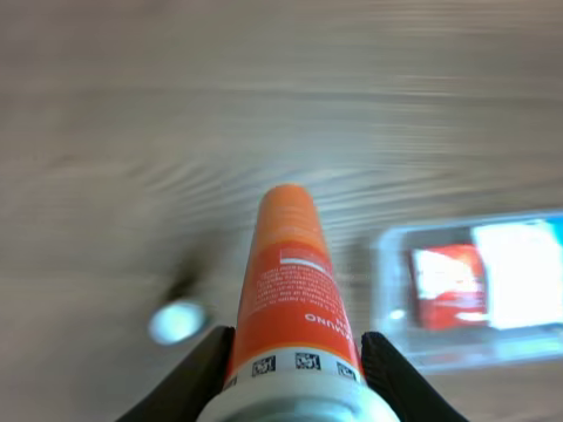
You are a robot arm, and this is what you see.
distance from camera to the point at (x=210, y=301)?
~16.3 inches
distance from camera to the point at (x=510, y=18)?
~18.6 inches
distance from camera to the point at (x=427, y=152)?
~17.6 inches
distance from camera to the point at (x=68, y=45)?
~16.5 inches
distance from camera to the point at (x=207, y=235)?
~16.4 inches
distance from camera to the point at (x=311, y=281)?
~4.1 inches
